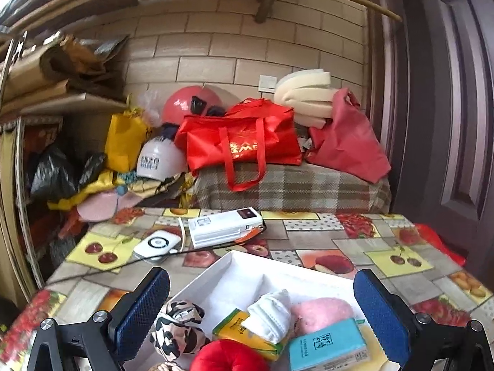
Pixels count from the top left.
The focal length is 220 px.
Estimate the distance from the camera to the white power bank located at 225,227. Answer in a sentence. The white power bank located at 225,227 sits about 42.5 centimeters away.
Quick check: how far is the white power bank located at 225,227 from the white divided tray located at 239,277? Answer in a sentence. I get 13.9 centimeters.
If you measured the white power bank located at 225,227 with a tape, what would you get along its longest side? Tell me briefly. Approximately 14.5 centimeters.
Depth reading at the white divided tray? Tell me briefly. Around 30.8 centimeters.
